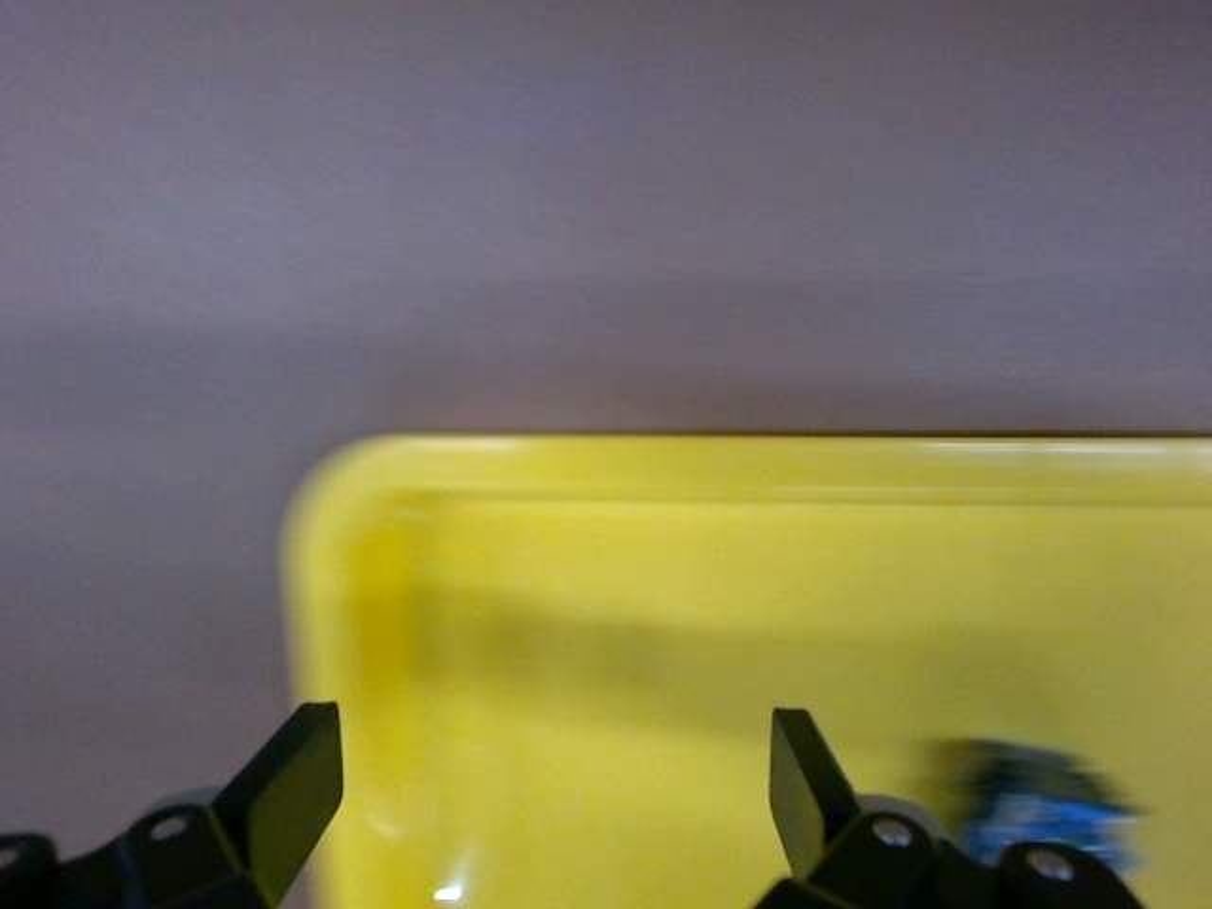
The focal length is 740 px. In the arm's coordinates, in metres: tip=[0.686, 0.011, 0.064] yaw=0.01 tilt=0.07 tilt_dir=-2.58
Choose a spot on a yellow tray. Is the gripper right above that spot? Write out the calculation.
Yellow tray: pixel (557, 633)
Where the gripper would land: (585, 622)
Gap right in the picture: about -0.009 m
Gap up in the picture: about -0.004 m
Picture right, in the arm's axes = (cos(yaw), sin(yaw)) = (cos(0.01), sin(0.01)) = (1.000, 0.010)
Picture up, in the arm's axes = (-sin(yaw), cos(yaw)) = (-0.010, 1.000)
Move = gap right * picture right + gap up * picture up = -0.009 * (1.000, 0.010) + (-0.004) * (-0.010, 1.000) = (-0.009, -0.004) m
New position = tip + move = (0.686, 0.011) + (-0.009, -0.004) = (0.677, 0.007) m
Distance to move = sqrt((-0.009)^2 + (-0.004)^2) = 0.010 m
Lined up (within 0.02 m)? 0.010 < 0.02, so yes
